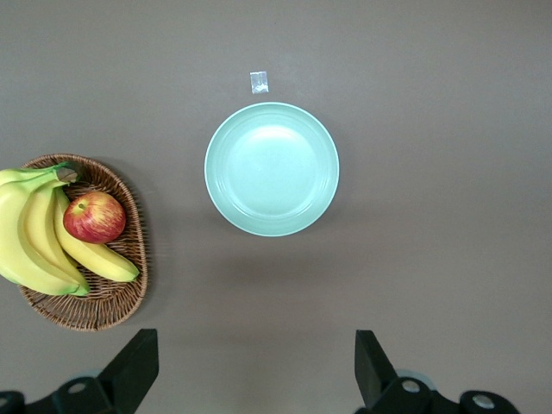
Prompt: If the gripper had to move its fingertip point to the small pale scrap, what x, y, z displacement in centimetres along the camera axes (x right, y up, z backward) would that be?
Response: (-1.7, 25.2, -32.5)

